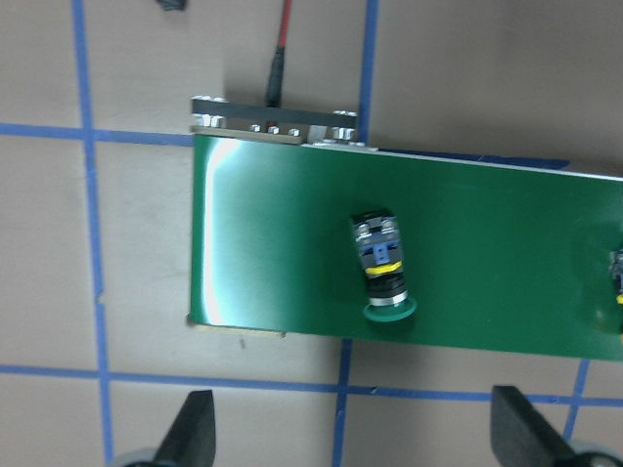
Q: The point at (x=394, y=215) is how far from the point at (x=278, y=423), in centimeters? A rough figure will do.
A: Around 27 cm
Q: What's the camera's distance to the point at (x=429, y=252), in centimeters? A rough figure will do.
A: Around 35 cm
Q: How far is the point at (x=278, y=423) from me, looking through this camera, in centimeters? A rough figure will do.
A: Around 47 cm
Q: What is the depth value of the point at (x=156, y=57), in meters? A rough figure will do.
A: Around 0.38 m
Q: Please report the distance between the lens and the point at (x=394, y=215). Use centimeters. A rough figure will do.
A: Around 34 cm
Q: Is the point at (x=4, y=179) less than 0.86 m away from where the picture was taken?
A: Yes
